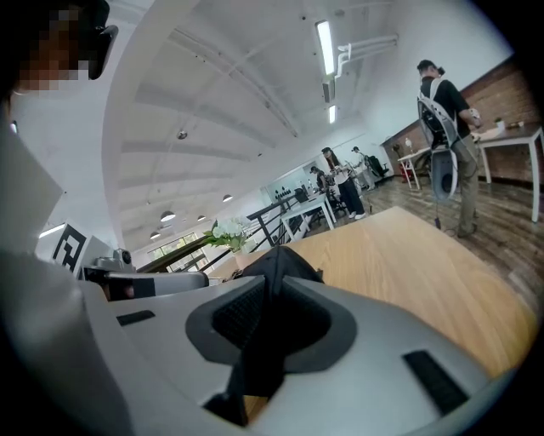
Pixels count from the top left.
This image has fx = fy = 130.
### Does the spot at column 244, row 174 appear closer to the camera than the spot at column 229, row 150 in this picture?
nope

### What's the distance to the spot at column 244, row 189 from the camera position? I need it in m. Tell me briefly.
I'd say 6.04 m.

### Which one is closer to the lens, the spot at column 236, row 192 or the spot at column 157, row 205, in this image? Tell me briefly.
The spot at column 157, row 205.

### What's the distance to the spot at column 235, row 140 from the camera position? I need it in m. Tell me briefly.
Estimated at 3.92 m.

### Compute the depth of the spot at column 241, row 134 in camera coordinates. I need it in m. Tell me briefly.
Depth: 3.77 m.

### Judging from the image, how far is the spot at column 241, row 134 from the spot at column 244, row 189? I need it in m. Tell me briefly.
It's about 2.70 m.

